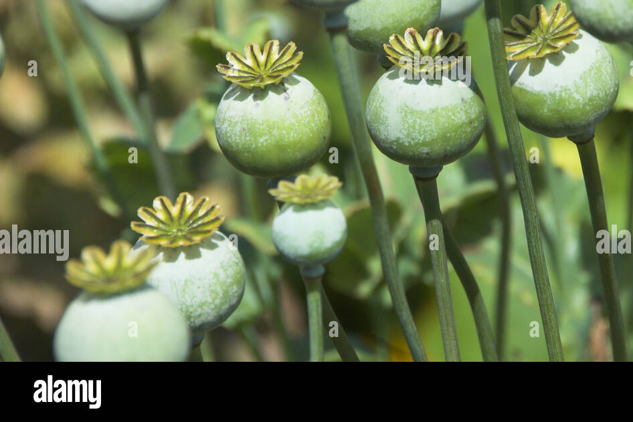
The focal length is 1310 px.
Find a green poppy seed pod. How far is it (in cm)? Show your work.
Pixel: (191, 260)
Edge pixels: (164, 198), (219, 325)
Size in the image = √((219 - 164)² + (325 - 198)²) = 138 px
Physical size ≈ 5.3 cm
Distance = focal length · physical size / size in the image = 1310 · 5.3 / 138 = 50.3 cm
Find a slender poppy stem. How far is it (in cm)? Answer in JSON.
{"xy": [520, 168], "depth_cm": 50.5}
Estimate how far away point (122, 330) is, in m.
0.44
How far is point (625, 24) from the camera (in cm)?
49.3
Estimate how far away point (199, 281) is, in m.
0.50
